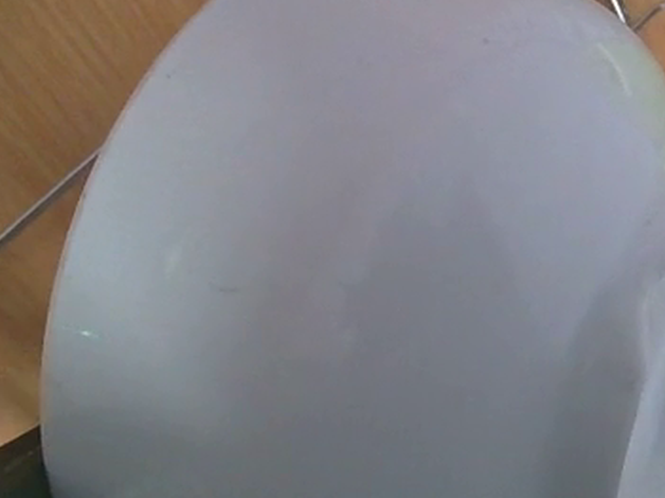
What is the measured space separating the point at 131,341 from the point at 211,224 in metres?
0.014

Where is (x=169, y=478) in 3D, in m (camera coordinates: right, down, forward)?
(-0.016, 0.022, 0.076)

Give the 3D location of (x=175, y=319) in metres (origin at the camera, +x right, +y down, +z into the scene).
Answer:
(-0.015, 0.006, 0.073)

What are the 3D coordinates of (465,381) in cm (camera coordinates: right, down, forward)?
(1.2, 1.2, 6.9)

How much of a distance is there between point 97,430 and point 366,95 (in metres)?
0.042

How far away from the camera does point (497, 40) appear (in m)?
0.075

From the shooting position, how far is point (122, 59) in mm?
144

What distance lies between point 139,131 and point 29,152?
7.5cm

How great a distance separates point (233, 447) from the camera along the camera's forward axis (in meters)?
0.073

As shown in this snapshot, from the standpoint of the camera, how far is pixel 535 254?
0.227 feet

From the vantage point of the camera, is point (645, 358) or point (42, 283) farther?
point (42, 283)

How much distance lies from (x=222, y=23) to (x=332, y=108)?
16 millimetres

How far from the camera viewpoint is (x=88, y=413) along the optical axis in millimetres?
78

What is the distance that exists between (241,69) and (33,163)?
0.080 m

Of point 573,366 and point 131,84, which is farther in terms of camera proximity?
point 131,84

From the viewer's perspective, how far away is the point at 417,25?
76mm

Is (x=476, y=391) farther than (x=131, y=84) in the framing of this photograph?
No

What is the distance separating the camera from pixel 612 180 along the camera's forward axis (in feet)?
0.237

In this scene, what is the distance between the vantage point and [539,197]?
70 mm

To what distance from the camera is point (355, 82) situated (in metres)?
0.074

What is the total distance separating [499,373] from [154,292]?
3.3 centimetres
